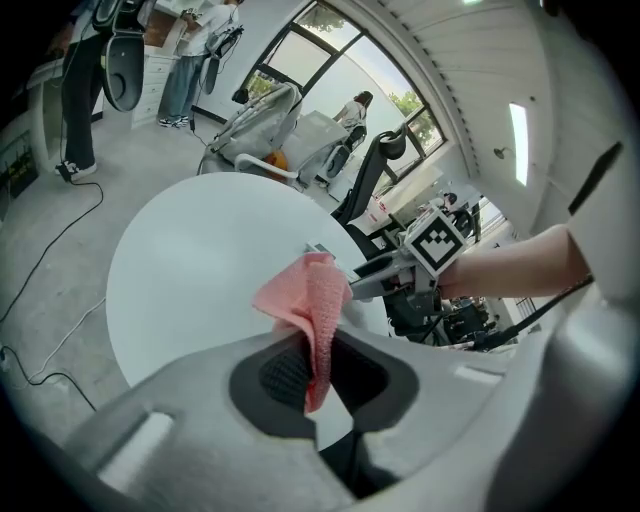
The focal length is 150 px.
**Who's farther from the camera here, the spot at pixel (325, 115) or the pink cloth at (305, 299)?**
spot at pixel (325, 115)

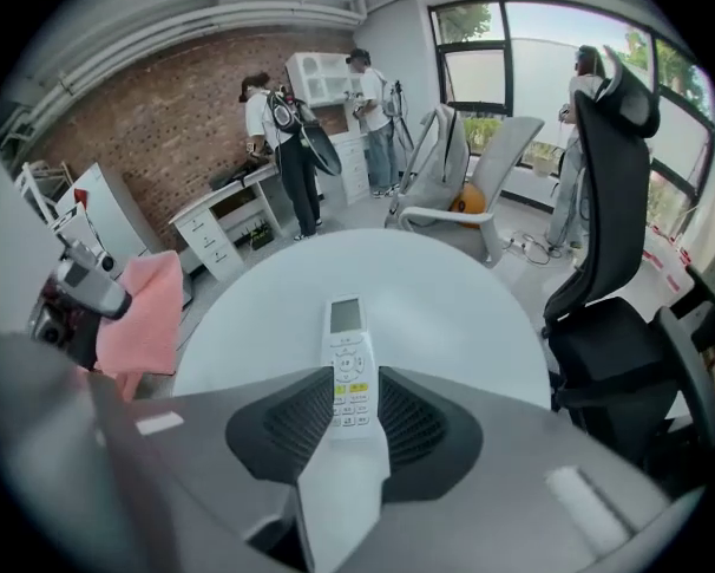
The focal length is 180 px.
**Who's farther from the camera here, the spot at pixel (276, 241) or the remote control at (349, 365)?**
spot at pixel (276, 241)

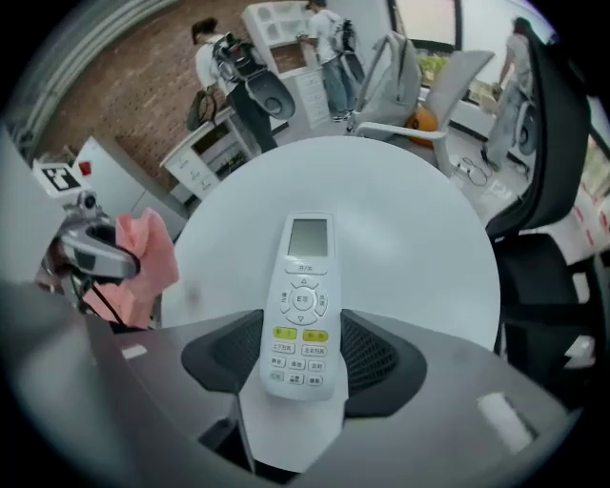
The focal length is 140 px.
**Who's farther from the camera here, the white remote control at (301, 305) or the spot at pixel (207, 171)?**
spot at pixel (207, 171)

